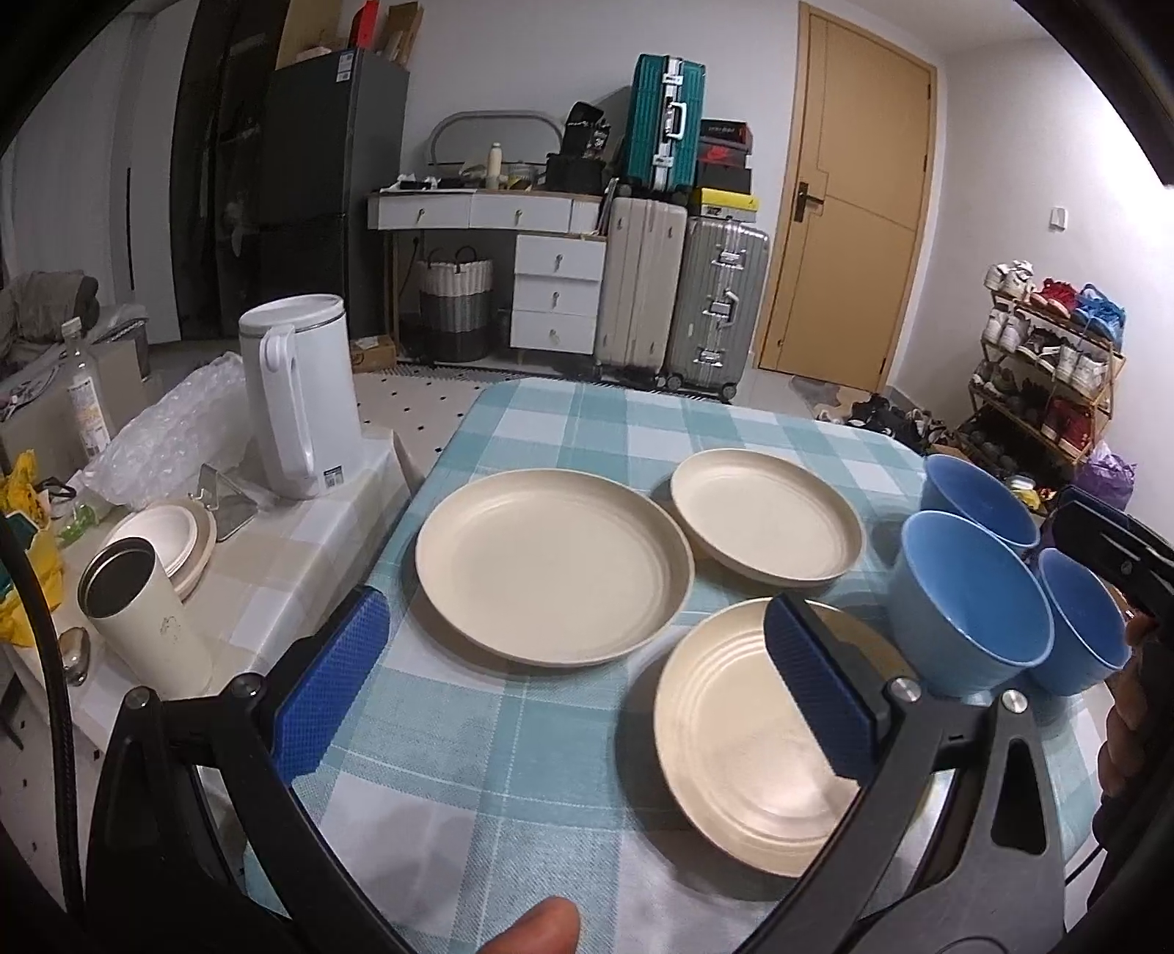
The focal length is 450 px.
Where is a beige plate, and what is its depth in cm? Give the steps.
Position in the image: (552, 568)
Opposite edges: (417, 567), (693, 567)
Apparent size = 693 - 417 = 276 px
Actual size: about 22.6 cm
Depth = focal length * actual size / apparent size = 450 * 22.6 / 276 = 36.8 cm
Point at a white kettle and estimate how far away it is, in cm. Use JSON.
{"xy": [295, 349], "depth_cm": 46.0}
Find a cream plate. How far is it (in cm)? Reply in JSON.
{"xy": [743, 763], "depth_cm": 22.7}
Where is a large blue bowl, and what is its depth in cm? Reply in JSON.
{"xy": [939, 588], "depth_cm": 33.6}
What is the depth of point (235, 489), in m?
0.54
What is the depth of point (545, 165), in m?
1.89
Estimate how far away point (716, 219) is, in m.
1.77
